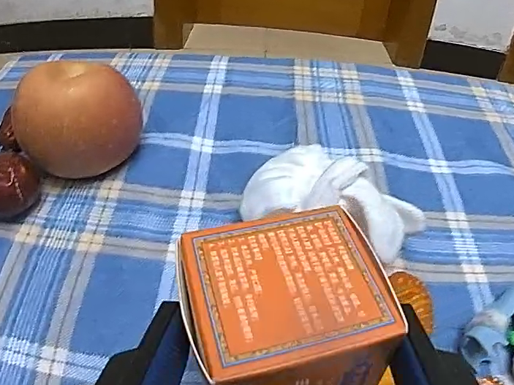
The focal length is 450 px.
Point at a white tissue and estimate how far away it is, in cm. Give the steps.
Pixel: (299, 180)
Opposite edges: (254, 174), (424, 227)
Span in pixels = √((424 − 254)² + (227 − 174)²) = 178 px
Physical span ≈ 8.5 cm
Distance = focal length × physical span / span in pixels = 450 × 8.5 / 178 = 21.5 cm
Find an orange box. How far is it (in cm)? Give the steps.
Pixel: (295, 325)
Opposite edges: (191, 339), (392, 291)
Span in pixels = √((392 − 191)² + (339 − 291)²) = 207 px
Physical span ≈ 4.9 cm
Distance = focal length × physical span / span in pixels = 450 × 4.9 / 207 = 10.7 cm
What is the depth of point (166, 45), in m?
1.53
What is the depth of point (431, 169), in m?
0.28
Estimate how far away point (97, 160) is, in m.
0.23
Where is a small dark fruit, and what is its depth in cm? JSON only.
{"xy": [3, 183], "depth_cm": 20.2}
